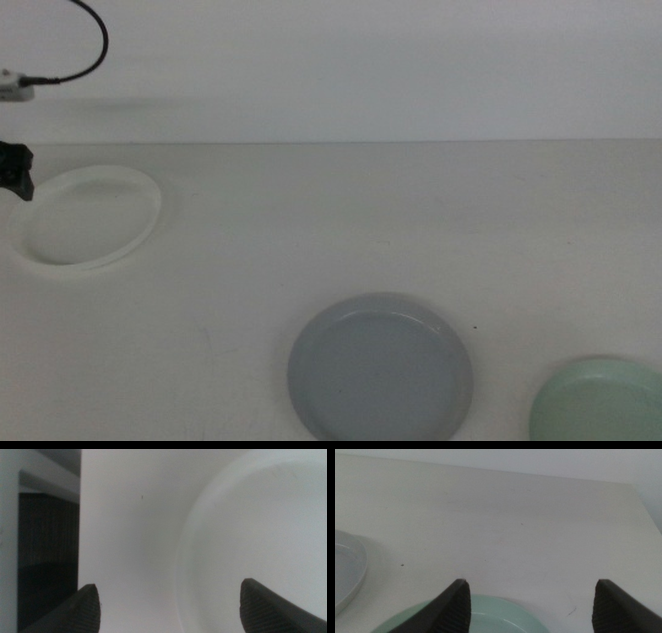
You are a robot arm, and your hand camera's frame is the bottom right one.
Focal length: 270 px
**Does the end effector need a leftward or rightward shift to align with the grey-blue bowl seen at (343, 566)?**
left

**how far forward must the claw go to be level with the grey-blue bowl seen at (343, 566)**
~19.4 centimeters

